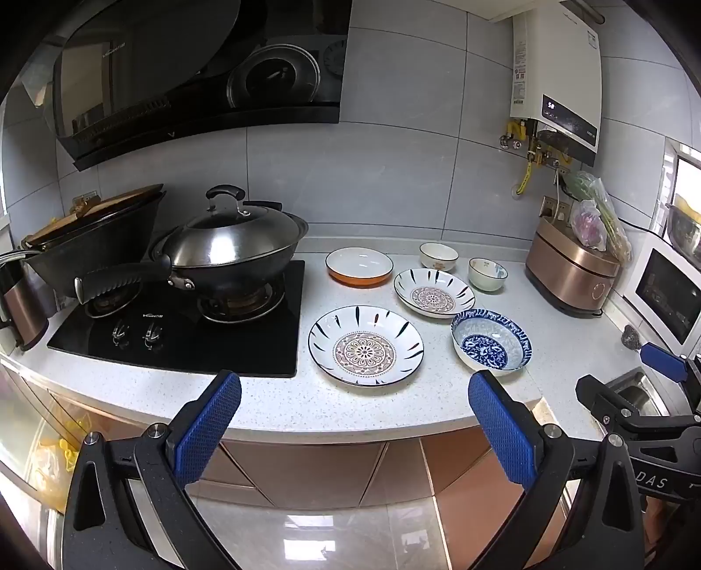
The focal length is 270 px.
Q1. Estimate the distance between the camera and point x=177, y=124.
A1. Approximately 0.491 meters.

Q2. Estimate the distance between the camera and point x=491, y=180.
A2. Approximately 0.743 meters.

Q3. Estimate the distance between the camera and point x=420, y=263.
A3. Approximately 0.805 meters.

Q4. Estimate the distance between the camera and point x=175, y=170.
A4. Approximately 0.617 meters.

Q5. Estimate the distance between the camera and point x=296, y=281.
A5. Approximately 0.665 meters.

Q6. Estimate the distance between the camera and point x=276, y=306.
A6. Approximately 0.569 meters.

